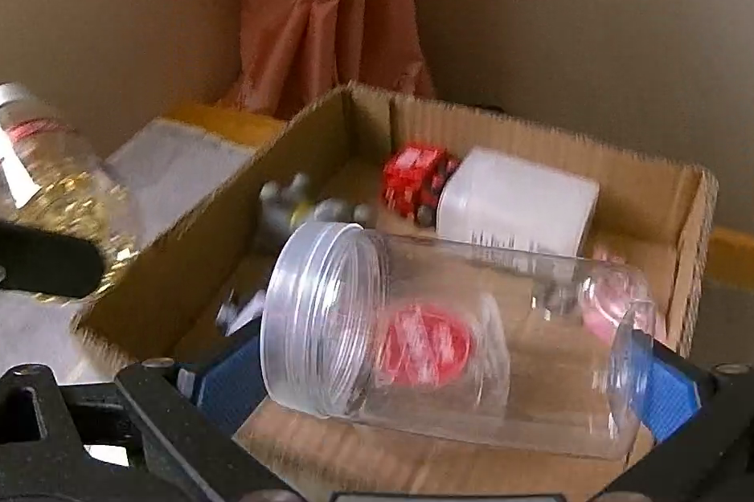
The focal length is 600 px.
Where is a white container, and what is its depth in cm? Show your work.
Location: (501, 202)
Edge pixels: (444, 188), (588, 228)
Size in pixels = √((588 − 444)² + (228 − 188)²) = 149 px
True size ≈ 8.5 cm
Distance = focal length × true size ÷ size in pixels = 600 × 8.5 ÷ 149 = 34.2 cm
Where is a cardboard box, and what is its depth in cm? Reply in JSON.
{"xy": [653, 213], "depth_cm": 36.1}
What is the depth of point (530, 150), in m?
0.373
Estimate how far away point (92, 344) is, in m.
0.225
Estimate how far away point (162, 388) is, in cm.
8.2
